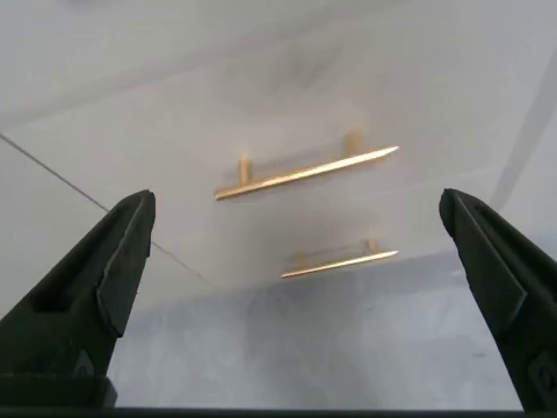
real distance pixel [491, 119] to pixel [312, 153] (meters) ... 0.161
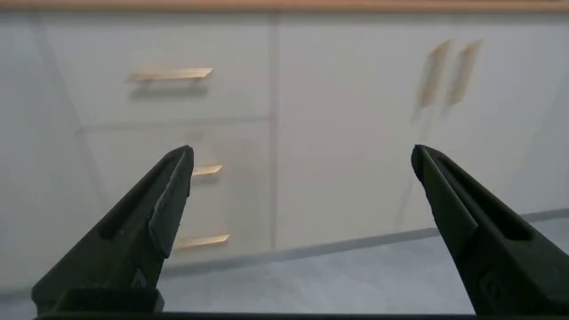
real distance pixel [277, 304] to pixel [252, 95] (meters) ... 0.609
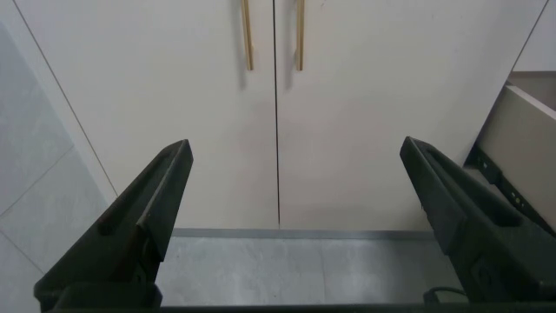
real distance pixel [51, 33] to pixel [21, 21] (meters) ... 0.045
